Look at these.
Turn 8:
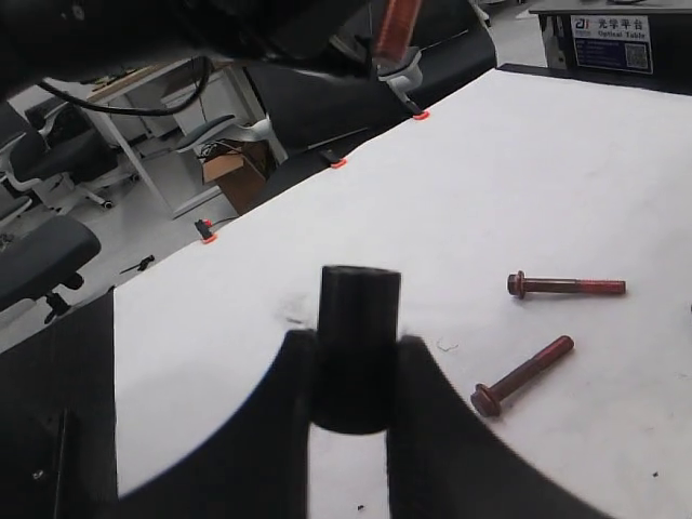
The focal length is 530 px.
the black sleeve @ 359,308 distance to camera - 110 millimetres.
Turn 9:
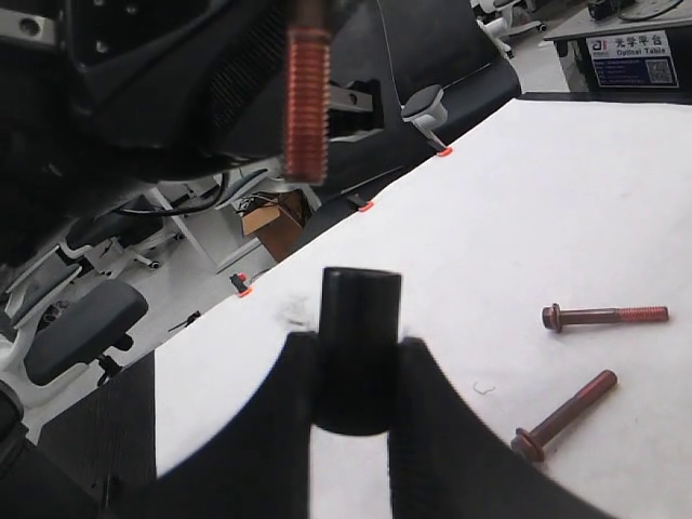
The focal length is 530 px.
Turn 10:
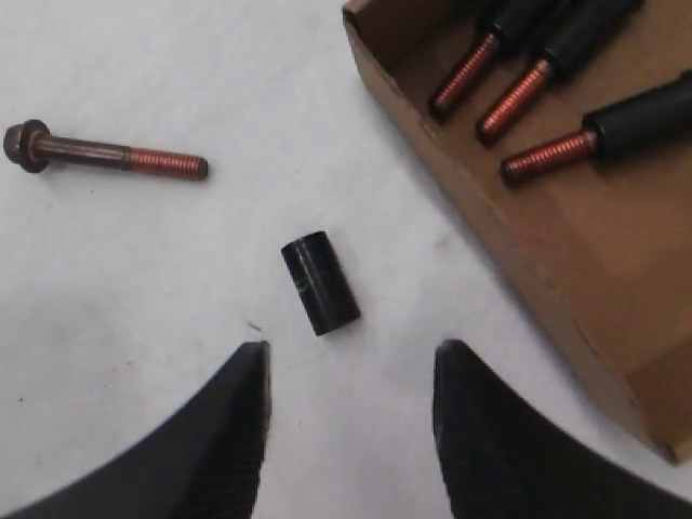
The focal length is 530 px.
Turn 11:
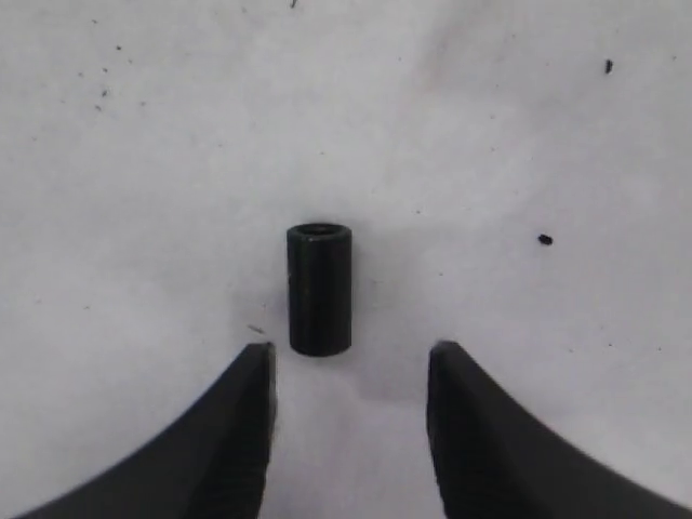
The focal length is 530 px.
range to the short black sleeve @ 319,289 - 144 millimetres.
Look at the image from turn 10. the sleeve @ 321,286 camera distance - 188 millimetres.
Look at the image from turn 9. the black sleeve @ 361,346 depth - 108 millimetres.
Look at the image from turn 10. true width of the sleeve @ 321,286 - 18 millimetres.
